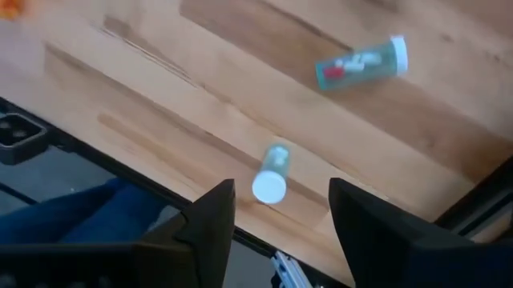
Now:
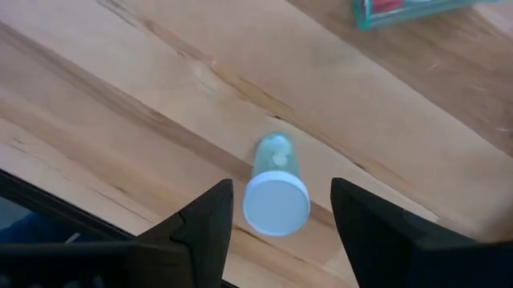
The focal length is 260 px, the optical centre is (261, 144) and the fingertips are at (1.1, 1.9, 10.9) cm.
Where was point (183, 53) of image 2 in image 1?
[223, 101]
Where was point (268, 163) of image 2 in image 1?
[272, 163]
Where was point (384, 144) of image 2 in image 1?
[347, 151]
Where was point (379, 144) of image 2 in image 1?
[344, 151]
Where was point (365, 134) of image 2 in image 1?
[335, 146]
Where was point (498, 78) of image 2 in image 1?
[416, 111]
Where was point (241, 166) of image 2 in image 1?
[258, 164]
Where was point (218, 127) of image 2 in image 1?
[244, 141]
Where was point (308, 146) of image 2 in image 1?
[299, 152]
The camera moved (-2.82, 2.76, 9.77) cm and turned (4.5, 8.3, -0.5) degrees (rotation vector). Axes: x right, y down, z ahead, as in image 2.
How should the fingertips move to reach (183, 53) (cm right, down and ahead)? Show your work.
Match in image 1: (223, 101)
Lens distortion: small
Without the rotation = (223, 101) rotated by (-4.5, -8.3, 0.5) degrees = (184, 120)
Disparity in y = 120 - 53 = 67 px
Pixels from centre = 120 - 144 = -24 px
Depth = (focal length · move down - pixels from centre · move ahead) / disparity = (260 · 2.76 - (-24) · 9.77) / 67 = (717.6 - (-234.48)) / 67 = 952.08 / 67 = 14.2 cm
Right of the camera = (x - centre x) · depth / focal length = (183 - 261) · 14.2 / 260 = -4.3 cm
Down from the camera = (y - centre y) · depth / focal length = (53 - 144) · 14.2 / 260 = -5.0 cm
Offset = (right, down, depth) - fingertips = (-4.3, -5.0, 14.2) - (1.1, 1.9, 10.9) = (-5.4, -6.9, 3.3) cm
If I closed now, would that point be between the fingertips? no
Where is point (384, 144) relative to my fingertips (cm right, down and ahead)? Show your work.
Match in image 1: (347, 151)
Lens distortion: small
Without the rotation = (347, 151) rotated by (-4.5, -8.3, 0.5) degrees = (307, 171)
Disparity in x = 307 - 384 = -77 px
Pixels from centre = 307 - 261 = 46 px
Depth = (focal length · move right - pixels from centre · move ahead) / disparity = (260 · (-2.82) - 46 · 9.77) / (-77) = (-733.2 - 449.42) / (-77) = -1182.62 / (-77) = 15.4 cm
Right of the camera = (x - centre x) · depth / focal length = (384 - 261) · 15.4 / 260 = 7.3 cm
Down from the camera = (y - centre y) · depth / focal length = (144 - 144) · 15.4 / 260 = 0.0 cm
Offset = (right, down, depth) - fingertips = (7.3, 0.0, 15.4) - (1.1, 1.9, 10.9) = (6.2, -1.9, 4.5) cm
If I closed now, would that point be between the fingertips? no
